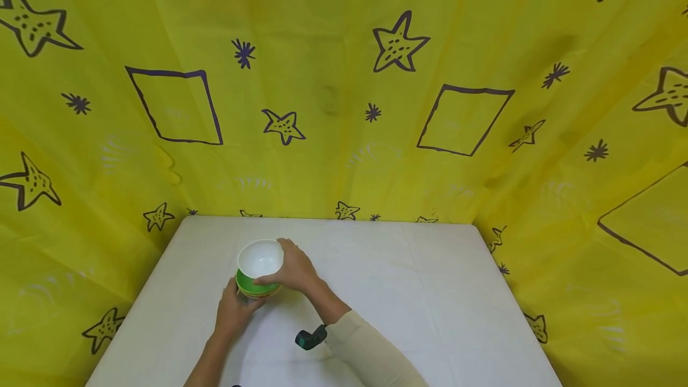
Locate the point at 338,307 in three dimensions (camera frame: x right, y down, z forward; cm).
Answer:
(-0.3, 23.4, 47.3)

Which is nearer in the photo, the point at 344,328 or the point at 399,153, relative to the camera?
the point at 344,328

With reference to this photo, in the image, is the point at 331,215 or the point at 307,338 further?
the point at 331,215

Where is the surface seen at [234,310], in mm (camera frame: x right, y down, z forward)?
(-228, 279, 548)

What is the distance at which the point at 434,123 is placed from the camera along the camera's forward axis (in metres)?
0.58

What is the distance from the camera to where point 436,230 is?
862 mm

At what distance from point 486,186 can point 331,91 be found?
555 millimetres

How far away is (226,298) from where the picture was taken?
0.58 m

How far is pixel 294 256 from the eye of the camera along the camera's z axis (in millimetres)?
555

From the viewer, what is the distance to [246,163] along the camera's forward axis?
2.182 feet

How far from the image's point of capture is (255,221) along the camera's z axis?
2.796 feet

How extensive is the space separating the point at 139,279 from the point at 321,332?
1.810ft

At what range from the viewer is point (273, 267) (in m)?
0.61

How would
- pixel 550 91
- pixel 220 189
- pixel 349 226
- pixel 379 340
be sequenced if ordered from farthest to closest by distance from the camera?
pixel 349 226 > pixel 220 189 > pixel 550 91 > pixel 379 340

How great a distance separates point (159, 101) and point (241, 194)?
1.069 feet

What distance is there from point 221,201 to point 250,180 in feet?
0.49

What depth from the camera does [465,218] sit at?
2.813ft

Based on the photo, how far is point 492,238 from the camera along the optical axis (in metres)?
0.82

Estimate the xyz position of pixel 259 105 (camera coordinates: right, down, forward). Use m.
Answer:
(-0.174, -0.214, 0.552)

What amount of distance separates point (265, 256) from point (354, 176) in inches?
13.16

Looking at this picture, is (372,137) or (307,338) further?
(372,137)

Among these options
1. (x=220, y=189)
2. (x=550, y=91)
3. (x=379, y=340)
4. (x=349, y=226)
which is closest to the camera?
(x=379, y=340)

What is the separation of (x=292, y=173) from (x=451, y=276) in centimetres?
56.6
